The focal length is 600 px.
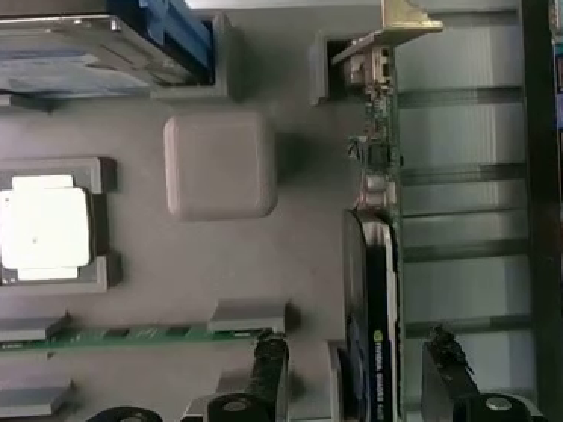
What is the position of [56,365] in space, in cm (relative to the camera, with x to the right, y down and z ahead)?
(-11.2, 7.7, 31.1)

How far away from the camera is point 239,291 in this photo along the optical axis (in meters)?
0.306

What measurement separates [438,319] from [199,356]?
0.123 m

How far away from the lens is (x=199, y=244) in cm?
30.4

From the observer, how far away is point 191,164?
15.9 centimetres

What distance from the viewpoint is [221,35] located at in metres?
0.255

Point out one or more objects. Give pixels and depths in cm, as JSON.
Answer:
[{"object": "gpu", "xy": [377, 306], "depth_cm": 22.5}]

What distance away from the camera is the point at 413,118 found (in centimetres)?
29.8

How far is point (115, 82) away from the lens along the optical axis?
0.816 ft

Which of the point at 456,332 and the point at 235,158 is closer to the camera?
the point at 235,158

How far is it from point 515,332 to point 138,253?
197mm

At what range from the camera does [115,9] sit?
15.0 centimetres

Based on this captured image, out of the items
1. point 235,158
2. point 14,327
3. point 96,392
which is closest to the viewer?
point 235,158

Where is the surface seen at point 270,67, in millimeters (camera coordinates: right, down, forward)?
(-5, -71, 293)

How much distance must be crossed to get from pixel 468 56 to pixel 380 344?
0.155 meters

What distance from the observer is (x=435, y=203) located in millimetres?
302

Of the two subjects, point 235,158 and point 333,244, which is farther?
point 333,244

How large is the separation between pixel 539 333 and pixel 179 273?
183 mm
